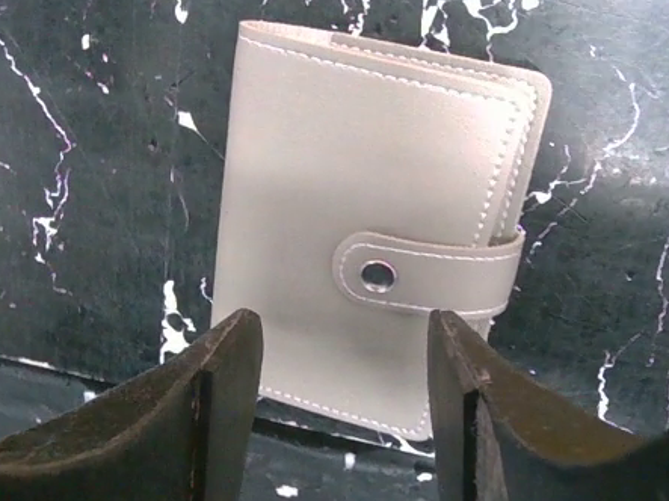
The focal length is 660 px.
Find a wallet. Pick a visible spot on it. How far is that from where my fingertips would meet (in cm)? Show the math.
Where the fingertips would meet: at (339, 326), depth ≈ 14.9 cm
Wallet: at (384, 135), depth ≈ 16.1 cm
Ahead = object depth − fingertip depth = 16.1 − 14.9 = 1.2 cm
Right of the fingertips ≈ 1.0 cm
Down from the fingertips ≈ -4.5 cm
Straight-line distance = √(ahead² + right² + down²) = √(1.2² + 1.0² + (-4.5)²) = 4.8 cm
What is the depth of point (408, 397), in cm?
19.0
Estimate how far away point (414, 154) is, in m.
0.162
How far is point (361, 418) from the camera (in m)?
0.197
